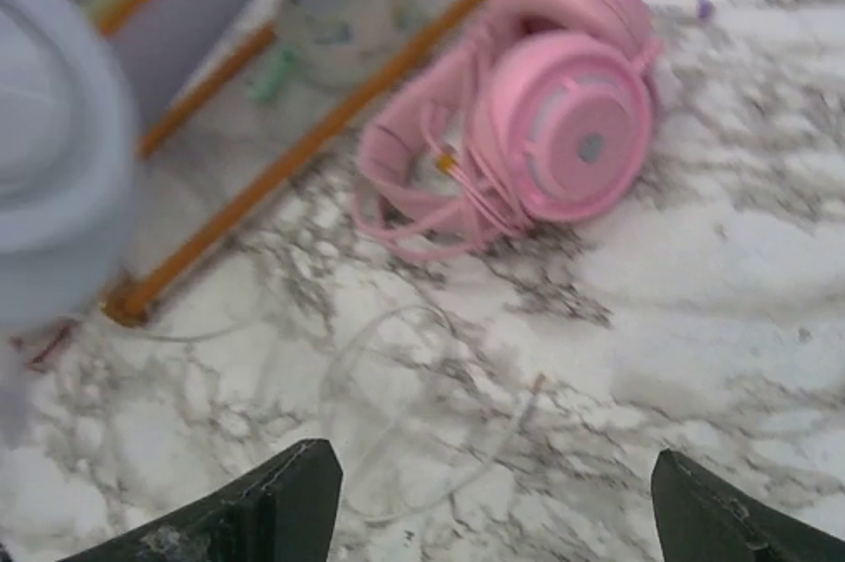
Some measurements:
Question: Which way, right or left, is the correct direction to pan the camera to centre the ear cup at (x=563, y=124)? Answer in JSON.
Answer: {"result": "right"}

Question: Which side of the ear cup do I nudge, left or right, so it ends up closer to the middle of the image? Answer in JSON.
Answer: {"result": "right"}

